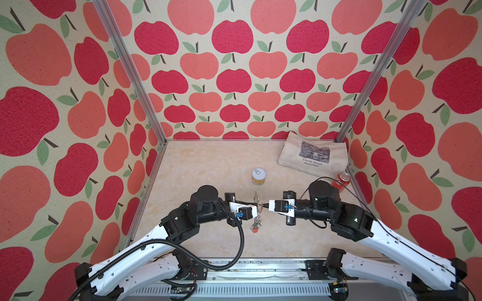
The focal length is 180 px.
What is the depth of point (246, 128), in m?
1.211
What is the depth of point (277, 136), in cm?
126.7
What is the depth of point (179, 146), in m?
1.217
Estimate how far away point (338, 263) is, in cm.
63.3
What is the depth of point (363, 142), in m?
1.024
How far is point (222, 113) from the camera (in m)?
1.116
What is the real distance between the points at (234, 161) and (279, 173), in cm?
27.9
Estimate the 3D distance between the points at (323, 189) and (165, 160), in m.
0.957
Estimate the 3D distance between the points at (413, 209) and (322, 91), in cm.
68.1
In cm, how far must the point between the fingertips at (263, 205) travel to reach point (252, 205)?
9.8
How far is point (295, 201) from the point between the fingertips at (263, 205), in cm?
11.3
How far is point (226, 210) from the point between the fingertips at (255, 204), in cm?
11.9
